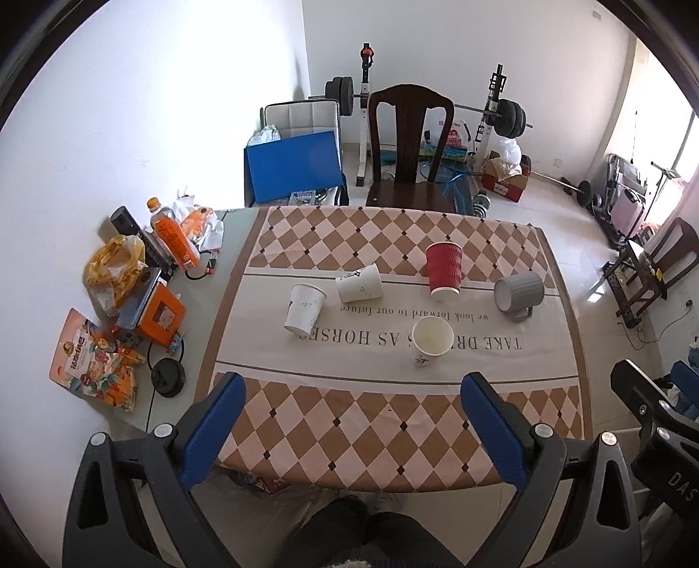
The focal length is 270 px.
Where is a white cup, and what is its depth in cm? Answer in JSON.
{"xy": [306, 300], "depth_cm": 52.3}
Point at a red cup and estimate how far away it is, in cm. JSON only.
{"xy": [445, 255], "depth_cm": 55.7}
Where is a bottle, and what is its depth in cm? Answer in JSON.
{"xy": [164, 223], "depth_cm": 50.5}
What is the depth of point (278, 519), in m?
0.79
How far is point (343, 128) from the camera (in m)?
2.14
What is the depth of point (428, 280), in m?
0.62
